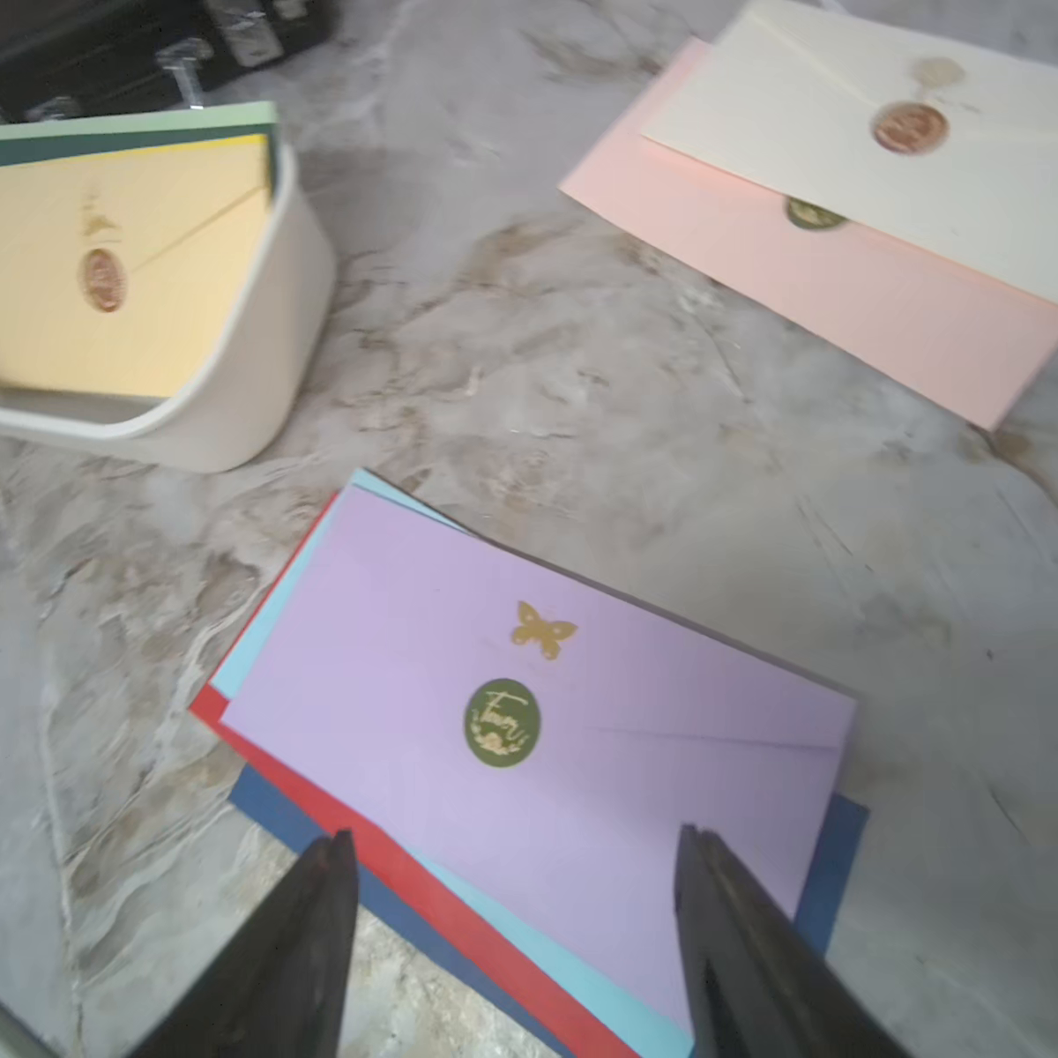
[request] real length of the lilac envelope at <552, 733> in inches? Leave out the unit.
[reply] 9
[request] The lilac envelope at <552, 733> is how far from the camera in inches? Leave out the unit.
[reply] 9
